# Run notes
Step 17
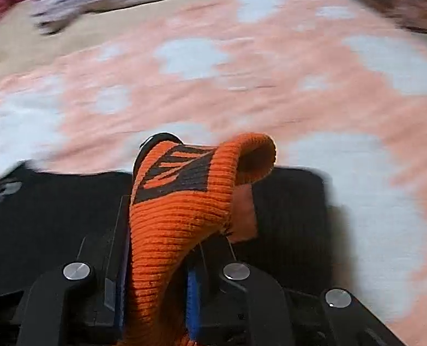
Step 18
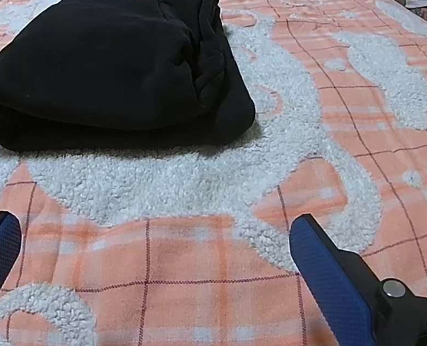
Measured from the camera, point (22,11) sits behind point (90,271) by 31.0 centimeters.
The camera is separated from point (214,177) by 21.3 centimeters.
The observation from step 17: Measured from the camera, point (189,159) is 10.0 centimeters away.
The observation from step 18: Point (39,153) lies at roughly 22.3 centimeters from the camera.
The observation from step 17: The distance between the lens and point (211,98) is 37.8 centimeters.
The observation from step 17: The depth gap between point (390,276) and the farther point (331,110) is 10.9 centimeters.
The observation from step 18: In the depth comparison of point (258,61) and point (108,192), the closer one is point (108,192).
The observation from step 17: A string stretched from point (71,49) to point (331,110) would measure 54.9 centimeters.
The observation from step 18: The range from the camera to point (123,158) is 22.3 centimeters.
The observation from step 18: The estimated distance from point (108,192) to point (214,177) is 6.8 centimeters.
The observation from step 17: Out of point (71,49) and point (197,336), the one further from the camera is point (71,49).
